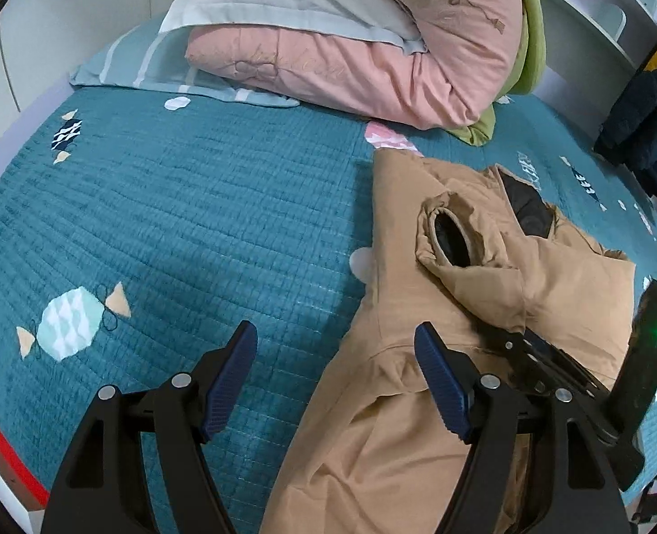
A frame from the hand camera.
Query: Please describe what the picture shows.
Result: The picture shows two black gripper devices above a bed with a teal quilted cover, on which a tan garment lies near folded pink, green and striped bedding.
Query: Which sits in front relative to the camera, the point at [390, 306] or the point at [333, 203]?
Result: point at [390, 306]
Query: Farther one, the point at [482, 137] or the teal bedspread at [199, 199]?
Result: point at [482, 137]
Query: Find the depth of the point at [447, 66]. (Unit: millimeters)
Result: 250
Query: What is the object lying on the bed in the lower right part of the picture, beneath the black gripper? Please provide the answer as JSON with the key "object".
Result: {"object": "tan garment"}
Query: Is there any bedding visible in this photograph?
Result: Yes, bedding is visible in the photograph.
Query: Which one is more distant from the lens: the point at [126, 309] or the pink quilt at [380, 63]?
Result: pink quilt at [380, 63]
